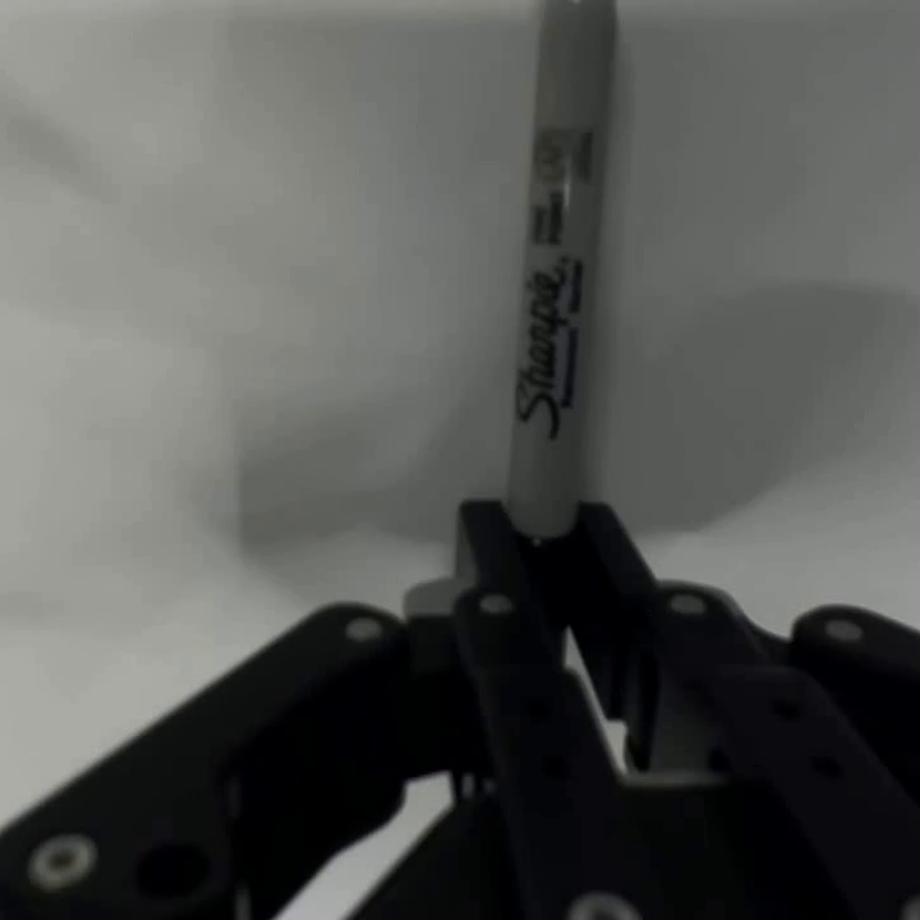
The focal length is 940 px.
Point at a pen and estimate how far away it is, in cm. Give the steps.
Location: (552, 375)
Endpoints: (524, 266), (596, 271)
Size in the image = √((596 − 524)² + (271 − 266)²) = 72 px
Actual size ≈ 1.2 cm
Depth = focal length × actual size / size in the image = 940 × 1.2 / 72 = 15.7 cm
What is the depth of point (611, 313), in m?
0.163
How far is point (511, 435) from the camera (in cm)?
16.0
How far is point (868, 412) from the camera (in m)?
0.170
